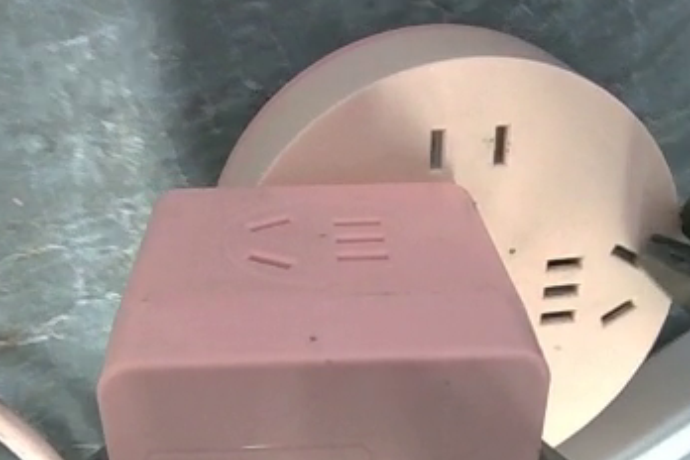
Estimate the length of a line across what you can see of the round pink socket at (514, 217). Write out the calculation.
Actual size: about 9.1 cm
Edge pixels: (319, 62), (657, 330)
Size in pixels = sqrt((657 - 319)^2 + (330 - 62)^2) = 431 px
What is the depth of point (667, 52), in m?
0.190
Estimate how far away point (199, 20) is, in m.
0.179
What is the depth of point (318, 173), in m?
0.160
